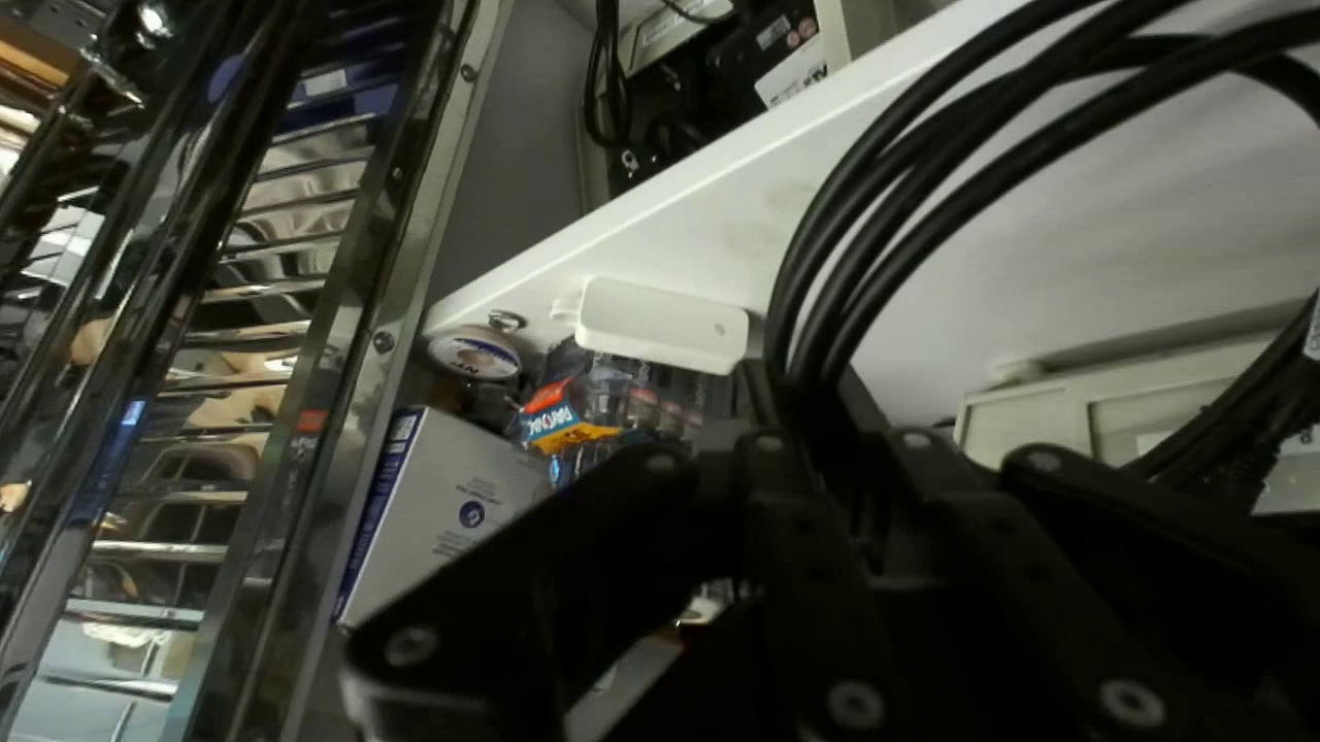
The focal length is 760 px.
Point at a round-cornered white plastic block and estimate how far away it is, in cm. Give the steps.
Pixel: (661, 325)
Edge pixels: (554, 304), (749, 343)
Span in the image = sqrt((749 - 554)^2 + (343 - 304)^2) = 199 px
Real span: about 8.2 cm
Distance = focal length * real span / span in the image = 760 * 8.2 / 199 = 31.3 cm
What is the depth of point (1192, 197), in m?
0.223
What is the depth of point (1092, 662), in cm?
7.2
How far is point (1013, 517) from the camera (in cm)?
10.0
